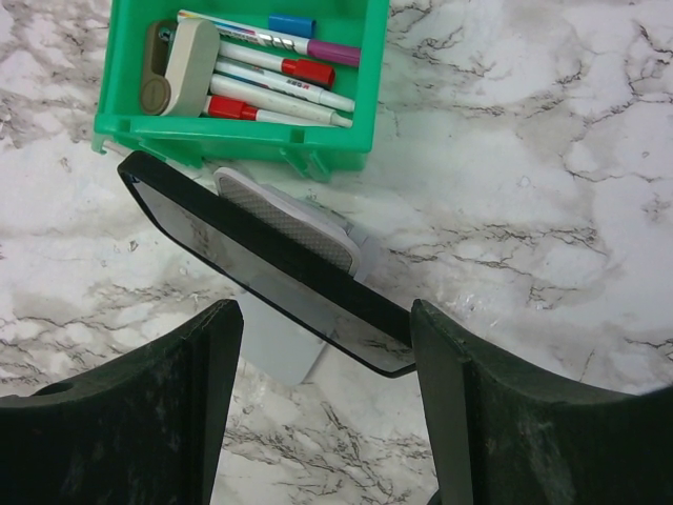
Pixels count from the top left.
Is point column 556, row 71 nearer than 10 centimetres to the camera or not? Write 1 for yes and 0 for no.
0

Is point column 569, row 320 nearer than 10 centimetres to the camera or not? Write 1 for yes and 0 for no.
0

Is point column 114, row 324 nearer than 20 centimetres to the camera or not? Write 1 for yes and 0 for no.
0

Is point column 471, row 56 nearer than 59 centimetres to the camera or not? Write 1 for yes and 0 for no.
1

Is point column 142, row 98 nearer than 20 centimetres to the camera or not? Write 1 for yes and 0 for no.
0

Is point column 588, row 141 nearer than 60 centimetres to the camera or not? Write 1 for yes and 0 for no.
1

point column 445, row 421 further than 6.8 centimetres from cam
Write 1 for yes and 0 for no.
1

